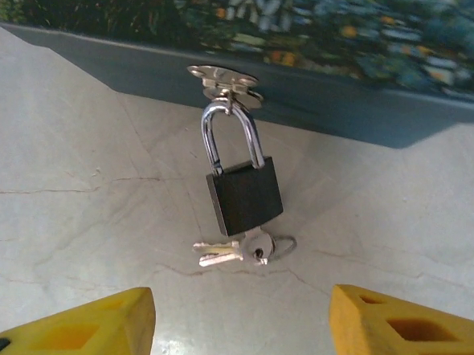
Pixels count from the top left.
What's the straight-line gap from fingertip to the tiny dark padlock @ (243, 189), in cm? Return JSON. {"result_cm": 5.3}
